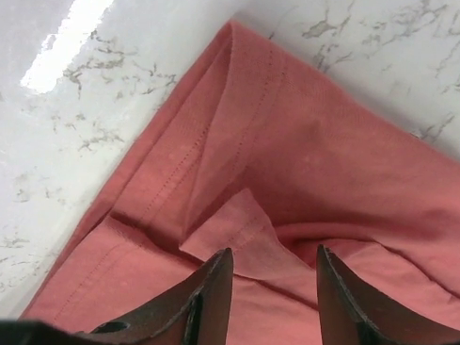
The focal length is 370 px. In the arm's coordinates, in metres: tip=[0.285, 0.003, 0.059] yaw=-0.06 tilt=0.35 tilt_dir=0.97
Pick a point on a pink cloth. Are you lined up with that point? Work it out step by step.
Pink cloth: pixel (259, 160)
Spot straight below the gripper: (264, 228)
Error right in the image ~ 0.003 m
Error up in the image ~ 0.022 m
Image right, in the arm's axes = (cos(yaw), sin(yaw)) = (cos(-0.06), sin(-0.06)) = (0.998, -0.060)
Image up, in the arm's axes = (-sin(yaw), cos(yaw)) = (0.060, 0.998)
Move = error right * image right + error up * image up = 0.003 * (0.998, -0.060) + 0.022 * (0.060, 0.998) = (0.004, 0.022) m
New position = tip + move = (0.285, 0.003) + (0.004, 0.022) = (0.289, 0.025) m
Distance to move = sqrt(0.004**2 + 0.022**2) = 0.022 m
Lined up (within 0.02 m)? 0.022 >= 0.02, so no
